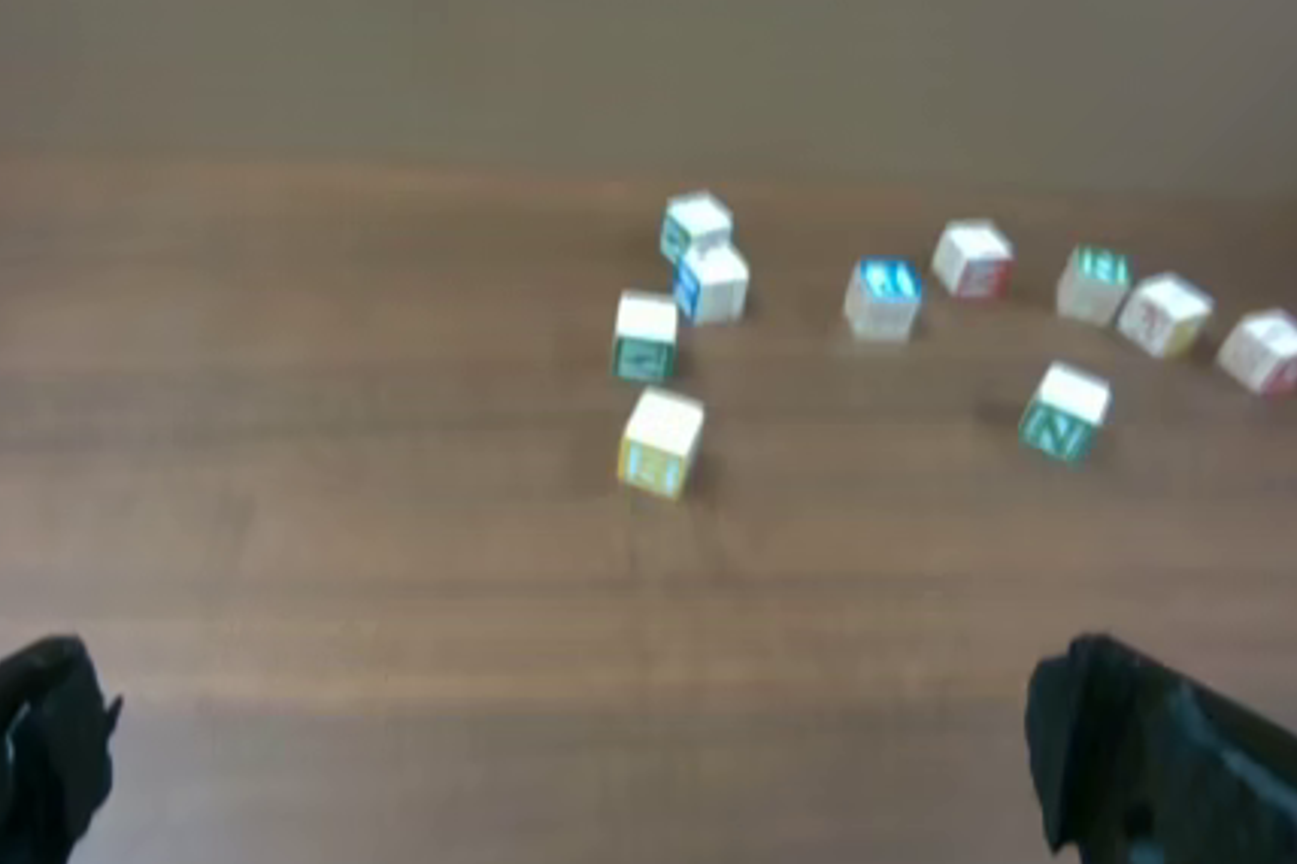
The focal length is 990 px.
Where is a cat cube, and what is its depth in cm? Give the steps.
Pixel: (665, 419)
Opposite edges: (644, 489), (676, 394)
Size in the image = sqrt((676 - 644)^2 + (489 - 394)^2) = 100 px
Physical size: about 4.5 cm
Distance = focal length * physical size / size in the image = 990 * 4.5 / 100 = 44.5 cm
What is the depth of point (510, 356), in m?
0.510
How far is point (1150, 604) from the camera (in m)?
0.421
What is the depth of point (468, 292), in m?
0.548
